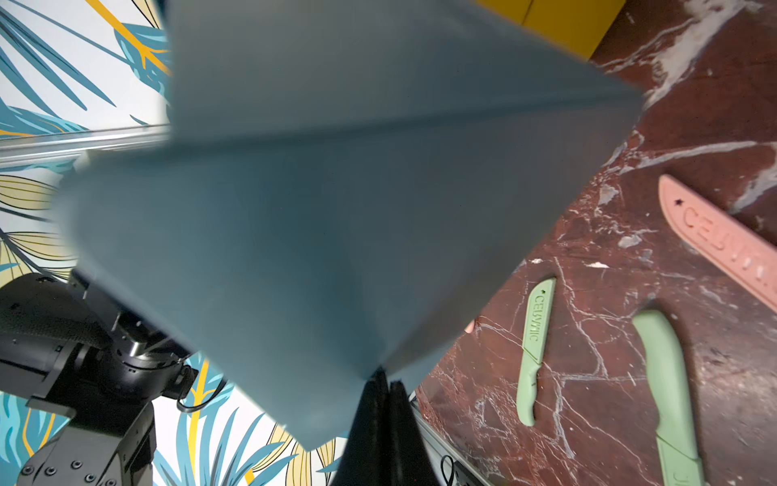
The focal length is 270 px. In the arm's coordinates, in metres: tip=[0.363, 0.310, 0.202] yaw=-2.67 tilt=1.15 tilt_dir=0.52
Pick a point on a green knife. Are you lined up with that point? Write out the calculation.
Green knife: at (540, 297)
Where the gripper would land, going straight down: (674, 263)
Gap right in the picture ≈ -0.064 m
Gap up in the picture ≈ -0.073 m
Picture right, in the arm's axes = (cos(yaw), sin(yaw)) = (cos(-2.67), sin(-2.67)) = (-0.891, -0.454)
Picture up, in the arm's axes = (-sin(yaw), cos(yaw)) = (0.454, -0.891)
Move = gap right * picture right + gap up * picture up = -0.064 * (-0.891, -0.454) + (-0.073) * (0.454, -0.891) = (0.024, 0.094) m
Target = tip + move = (0.363, 0.310) + (0.024, 0.094) = (0.387, 0.404) m
Distance to move = sqrt(0.024^2 + 0.094^2) = 0.097 m
Lined up (within 0.02 m)? 0.097 >= 0.02, so no
